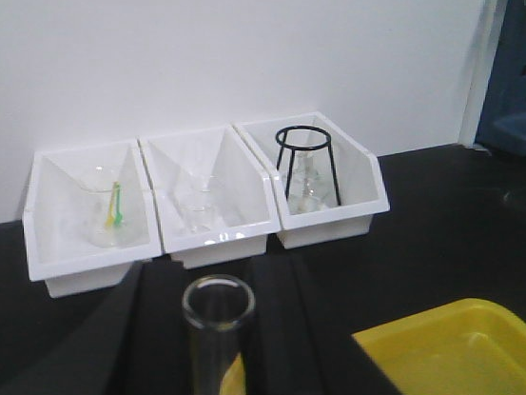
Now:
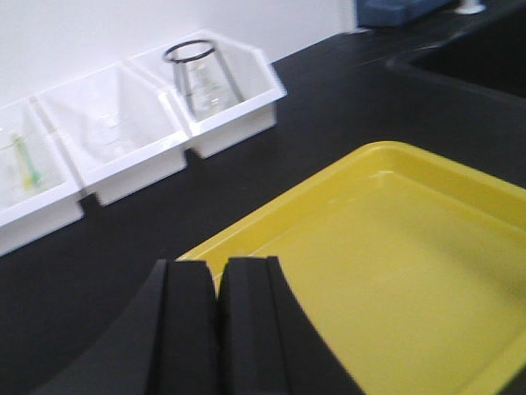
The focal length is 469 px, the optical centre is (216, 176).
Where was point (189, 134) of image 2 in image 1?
[281, 226]
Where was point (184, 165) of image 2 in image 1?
[264, 251]
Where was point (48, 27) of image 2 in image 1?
[172, 80]
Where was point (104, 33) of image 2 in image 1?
[221, 96]
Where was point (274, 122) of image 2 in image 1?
[366, 230]
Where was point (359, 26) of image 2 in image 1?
[476, 141]
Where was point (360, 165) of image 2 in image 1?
[458, 323]
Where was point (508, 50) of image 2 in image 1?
out of view
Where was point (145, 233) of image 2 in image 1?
hidden
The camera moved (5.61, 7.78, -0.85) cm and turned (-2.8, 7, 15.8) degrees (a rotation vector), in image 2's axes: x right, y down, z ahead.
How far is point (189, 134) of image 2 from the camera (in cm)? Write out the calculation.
Same point in image 1: (281, 226)
Lens distortion: small
Corrected for the turn = (281, 226) rotated by (2.8, -7, -15.8) degrees = (232, 191)
Shift in y = 191 - 134 = 57 px
Pixels from centre = 191 - 176 = 15 px
Depth = (focal length * move down - pixels from centre * move ahead) / shift = (469 * 7.78 - 15 * (-0.85)) / 57 = (3648.82 - (-12.75)) / 57 = 3661.57 / 57 = 64.2 cm
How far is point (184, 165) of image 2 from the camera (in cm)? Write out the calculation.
Same point in image 1: (264, 251)
Lens distortion: small
Corrected for the turn = (264, 251) rotated by (2.8, -7, -15.8) degrees = (222, 220)
Shift in y = 220 - 165 = 55 px
Pixels from centre = 220 - 176 = 44 px
Depth = (focal length * move down - pixels from centre * move ahead) / shift = (469 * 7.78 - 44 * (-0.85)) / 55 = (3648.82 - (-37.4)) / 55 = 3686.22 / 55 = 67.0 cm
